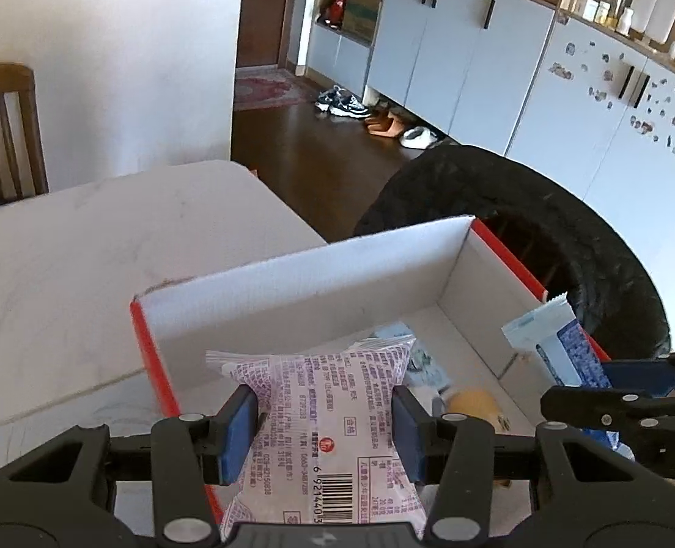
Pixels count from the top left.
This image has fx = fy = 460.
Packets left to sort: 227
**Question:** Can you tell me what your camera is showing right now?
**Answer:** My gripper is holding a printed plastic packet over a box on a table, with shoes and white cabinets in the background.

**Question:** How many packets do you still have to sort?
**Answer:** I still have 227 packets to sort.

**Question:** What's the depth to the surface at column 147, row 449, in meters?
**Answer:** About 0.088 metres.

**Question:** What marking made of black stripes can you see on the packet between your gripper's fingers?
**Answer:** The packet has a barcode printed on it.

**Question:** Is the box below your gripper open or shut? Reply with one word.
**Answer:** Open

